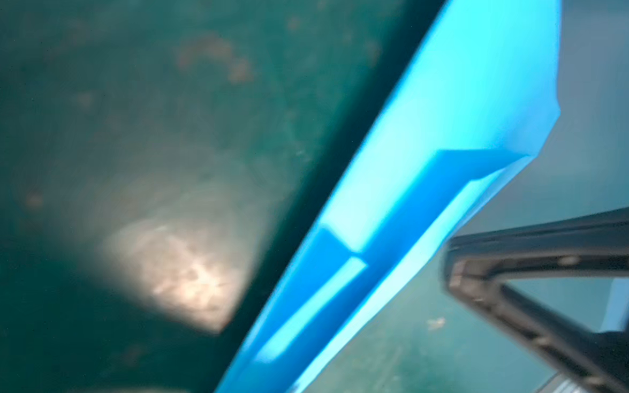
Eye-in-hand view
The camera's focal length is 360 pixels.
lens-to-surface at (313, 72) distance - 81 mm
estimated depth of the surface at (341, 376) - 125 mm
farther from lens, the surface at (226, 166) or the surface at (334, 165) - The surface at (334, 165)
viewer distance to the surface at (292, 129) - 82 mm
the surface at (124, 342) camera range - 68 mm
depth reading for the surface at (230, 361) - 88 mm
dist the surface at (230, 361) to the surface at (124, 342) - 28 mm
